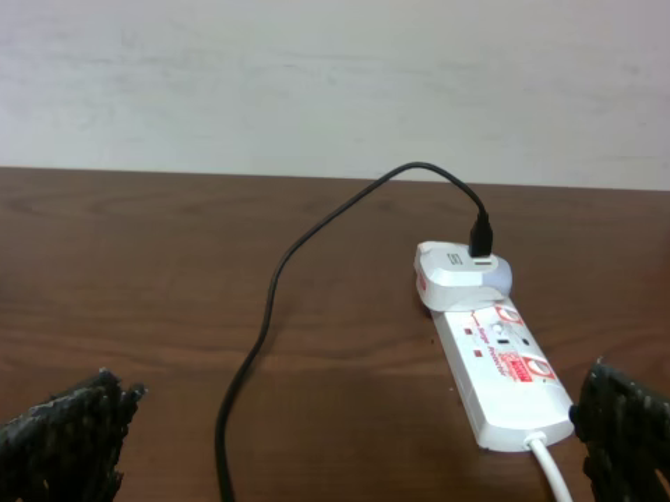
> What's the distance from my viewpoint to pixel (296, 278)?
About 16.3 inches.
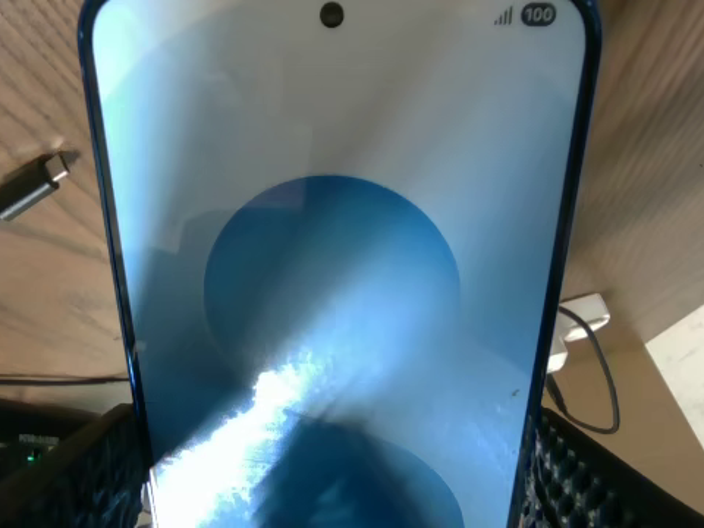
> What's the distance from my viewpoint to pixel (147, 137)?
About 2.8 inches.
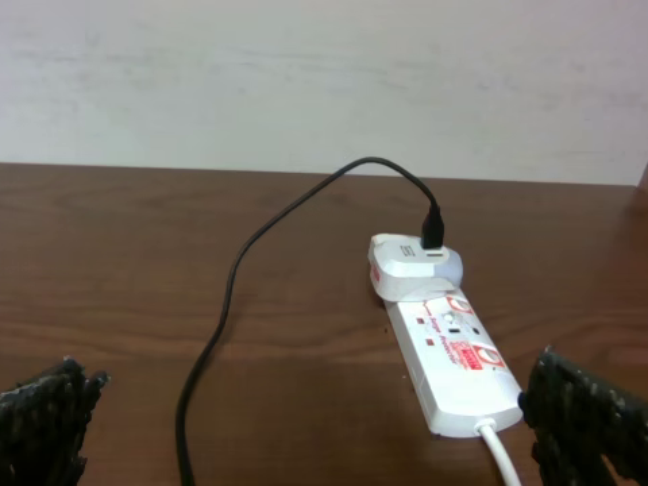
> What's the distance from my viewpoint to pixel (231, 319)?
About 13.8 inches.
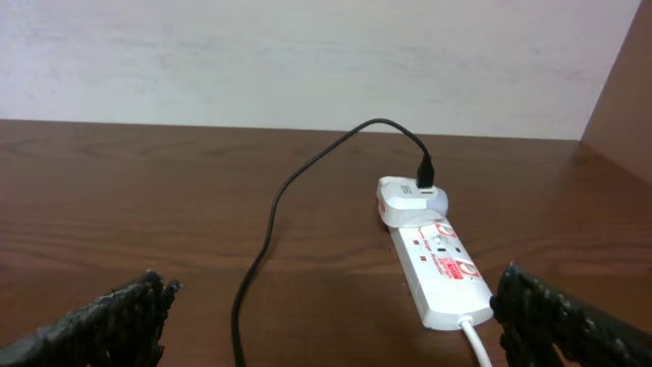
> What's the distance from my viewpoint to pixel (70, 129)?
About 22.2 inches.
